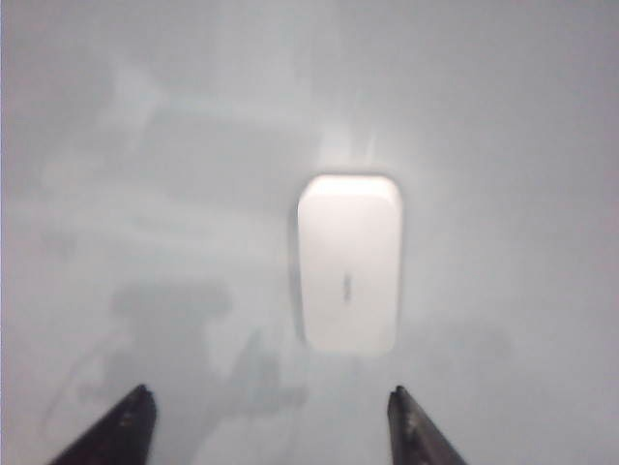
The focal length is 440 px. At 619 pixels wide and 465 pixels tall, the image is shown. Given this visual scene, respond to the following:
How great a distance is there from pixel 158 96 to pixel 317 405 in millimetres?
254

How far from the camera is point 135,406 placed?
8.9cm

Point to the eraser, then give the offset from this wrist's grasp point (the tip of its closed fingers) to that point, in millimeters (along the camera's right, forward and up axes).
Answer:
(349,263), offset (30, 177, 17)

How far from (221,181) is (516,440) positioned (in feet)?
0.972

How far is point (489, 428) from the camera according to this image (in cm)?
34.4

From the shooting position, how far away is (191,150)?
0.855ft

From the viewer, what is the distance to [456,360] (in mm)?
320

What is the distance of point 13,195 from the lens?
28.7 cm

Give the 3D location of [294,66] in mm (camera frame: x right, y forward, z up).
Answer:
(-11, 235, 88)

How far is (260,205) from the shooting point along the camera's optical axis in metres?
0.274

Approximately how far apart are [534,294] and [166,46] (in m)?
0.265

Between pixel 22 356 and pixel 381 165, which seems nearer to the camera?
pixel 381 165

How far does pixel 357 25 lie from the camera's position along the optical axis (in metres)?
0.224

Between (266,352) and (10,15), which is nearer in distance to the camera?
(10,15)

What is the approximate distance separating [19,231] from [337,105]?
9.02 inches

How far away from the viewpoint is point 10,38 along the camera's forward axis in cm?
24.3

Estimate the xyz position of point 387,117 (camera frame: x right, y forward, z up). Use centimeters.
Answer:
(4.0, 24.2, 6.2)
